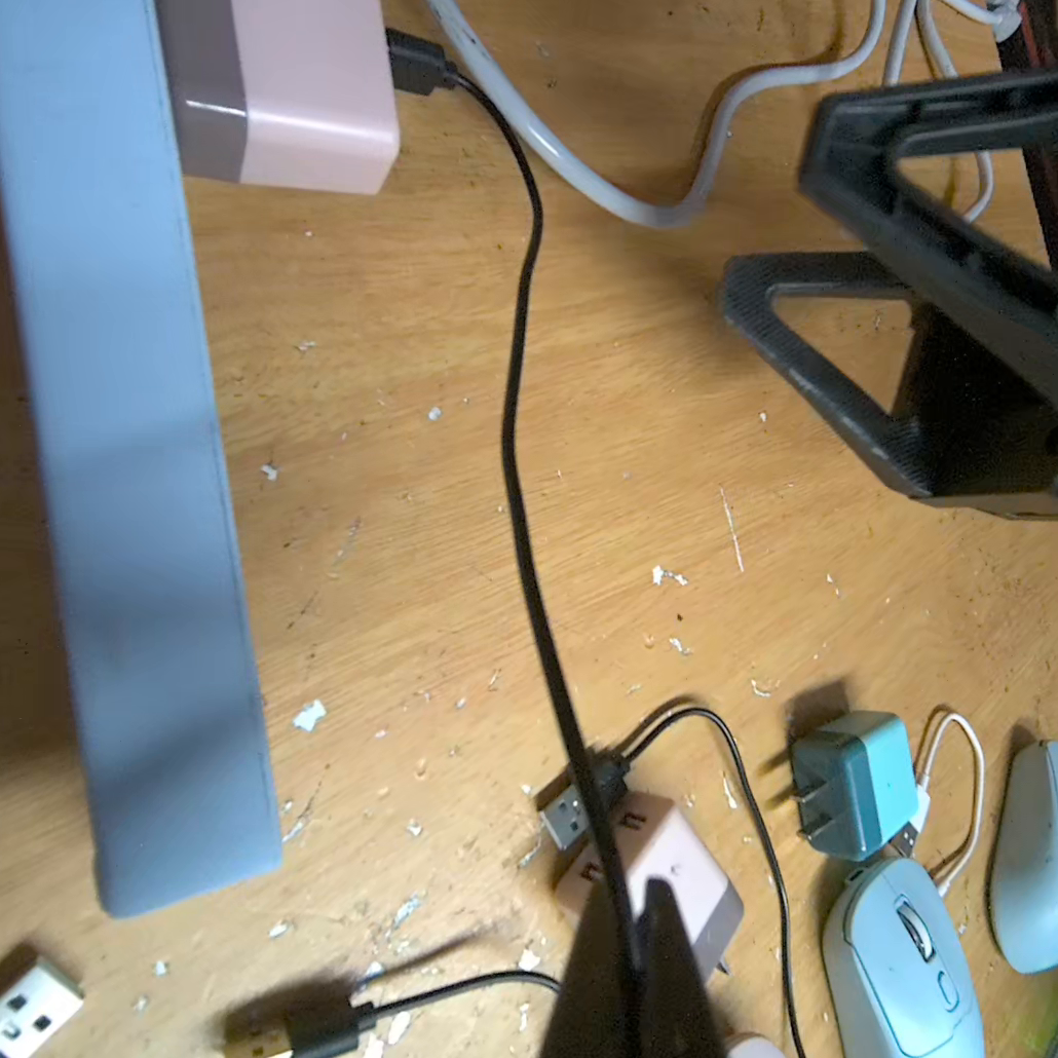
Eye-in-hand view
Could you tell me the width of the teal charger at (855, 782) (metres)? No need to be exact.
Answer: 0.05 meters
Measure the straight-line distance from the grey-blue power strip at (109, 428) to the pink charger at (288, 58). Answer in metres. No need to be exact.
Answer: 0.08 meters
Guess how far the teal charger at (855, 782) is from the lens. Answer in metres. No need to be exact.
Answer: 0.26 meters
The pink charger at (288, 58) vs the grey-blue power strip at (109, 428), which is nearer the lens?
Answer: the grey-blue power strip
